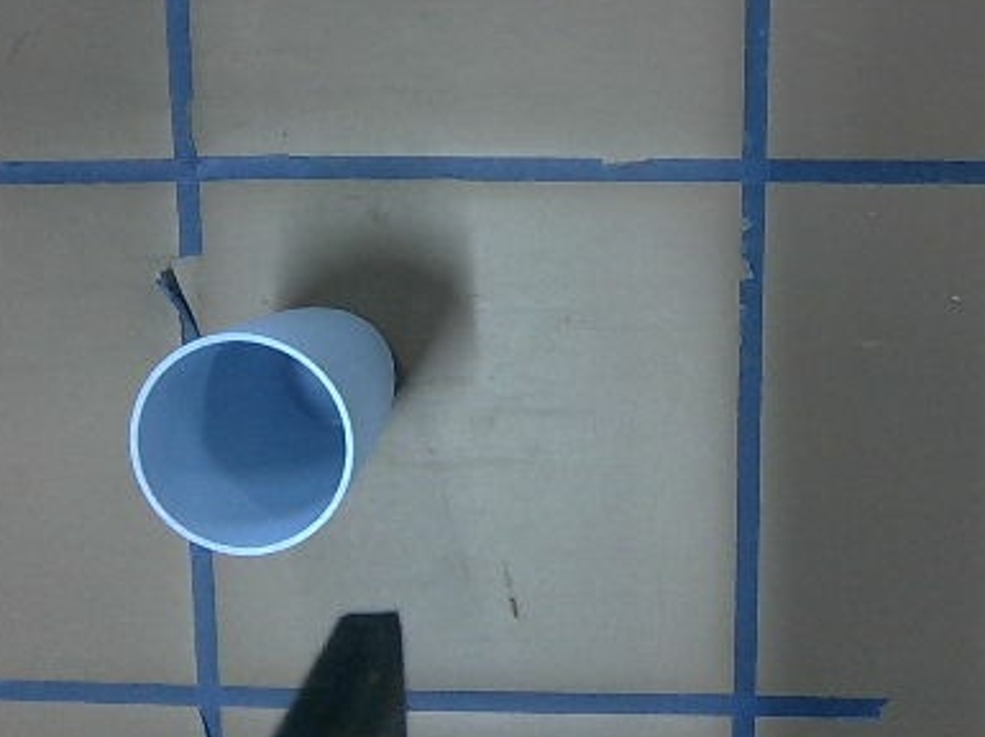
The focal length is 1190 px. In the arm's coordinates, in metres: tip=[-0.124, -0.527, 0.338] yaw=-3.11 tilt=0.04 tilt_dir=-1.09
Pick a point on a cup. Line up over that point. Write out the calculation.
Cup: at (257, 418)
Spot straight below the gripper: (713, 287)
Offset right in the image ≈ -0.191 m
Offset up in the image ≈ -0.049 m
Image right, in the arm's axes = (cos(yaw), sin(yaw)) = (cos(-3.11), sin(-3.11)) = (-1.000, -0.032)
Image up, in the arm's axes = (-sin(yaw), cos(yaw)) = (0.032, -1.000)
Move = offset right × image right + offset up × image up = -0.191 × (-1.000, -0.032) + (-0.049) × (0.032, -1.000) = (0.189, 0.055) m
New position = tip + move = (-0.124, -0.527) + (0.189, 0.055) = (0.065, -0.472) m
Distance to move = √(0.189² + 0.055²) = 0.197 m
Lined up already (within 0.02 m)? 0.197 ≥ 0.02, so no
